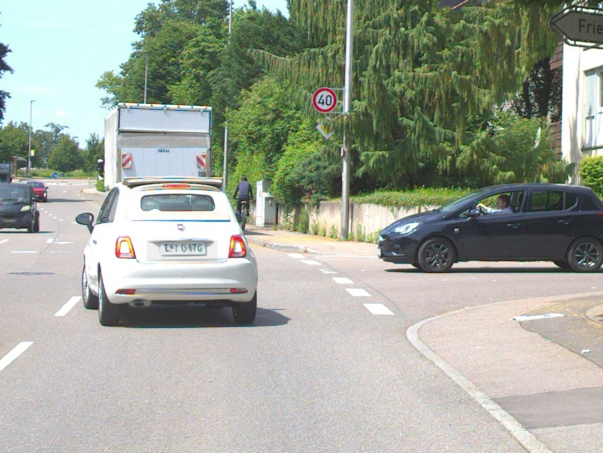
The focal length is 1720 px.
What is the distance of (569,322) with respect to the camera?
1721cm

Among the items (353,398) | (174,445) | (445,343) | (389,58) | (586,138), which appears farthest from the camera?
(586,138)

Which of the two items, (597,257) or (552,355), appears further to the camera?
(597,257)

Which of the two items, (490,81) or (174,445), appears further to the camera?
(490,81)

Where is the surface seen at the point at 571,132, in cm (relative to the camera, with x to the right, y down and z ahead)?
(802, -277, 5098)

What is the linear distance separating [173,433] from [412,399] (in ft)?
7.08

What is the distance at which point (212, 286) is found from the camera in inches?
678

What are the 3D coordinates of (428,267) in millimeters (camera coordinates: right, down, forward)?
(2226, 705, 30124)

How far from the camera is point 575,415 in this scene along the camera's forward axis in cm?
1090

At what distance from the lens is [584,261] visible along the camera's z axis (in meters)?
28.5

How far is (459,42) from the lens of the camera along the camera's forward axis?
44.0 metres

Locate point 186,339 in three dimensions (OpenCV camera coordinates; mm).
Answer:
(-1091, 1065, 16364)

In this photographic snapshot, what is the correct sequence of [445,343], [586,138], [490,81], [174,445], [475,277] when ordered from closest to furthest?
1. [174,445]
2. [445,343]
3. [475,277]
4. [490,81]
5. [586,138]

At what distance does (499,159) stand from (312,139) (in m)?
11.7

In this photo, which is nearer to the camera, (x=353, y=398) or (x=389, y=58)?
(x=353, y=398)

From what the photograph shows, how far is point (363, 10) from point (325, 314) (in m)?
27.0

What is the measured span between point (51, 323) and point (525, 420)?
27.5 ft

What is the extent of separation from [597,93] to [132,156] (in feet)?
42.2

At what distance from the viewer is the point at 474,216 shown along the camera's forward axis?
2837 centimetres

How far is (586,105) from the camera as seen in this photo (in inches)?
1904

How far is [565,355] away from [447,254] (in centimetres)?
1424

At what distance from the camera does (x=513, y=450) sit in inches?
385

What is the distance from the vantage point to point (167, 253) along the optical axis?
55.9 feet
